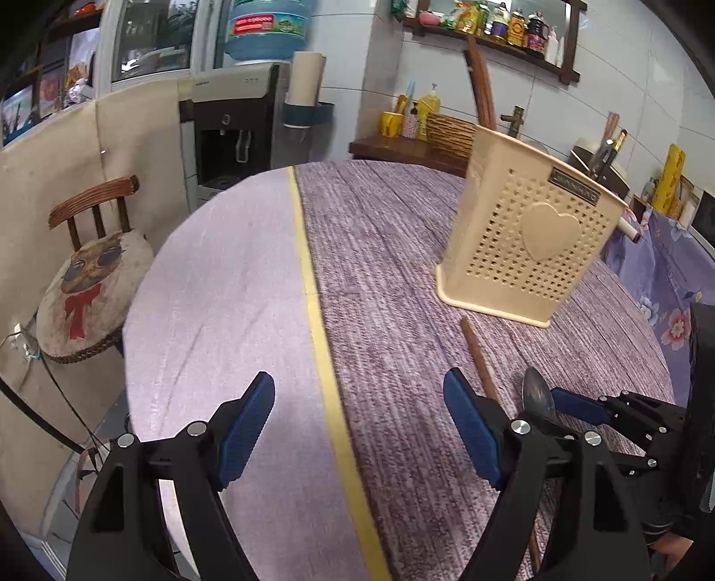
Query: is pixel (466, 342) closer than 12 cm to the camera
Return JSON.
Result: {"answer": false}
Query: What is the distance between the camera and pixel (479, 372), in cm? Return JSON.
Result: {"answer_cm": 18.8}
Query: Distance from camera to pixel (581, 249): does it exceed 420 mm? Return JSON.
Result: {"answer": false}
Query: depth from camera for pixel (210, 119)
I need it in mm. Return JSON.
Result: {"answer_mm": 608}
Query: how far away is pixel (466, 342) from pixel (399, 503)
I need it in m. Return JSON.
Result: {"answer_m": 0.136}
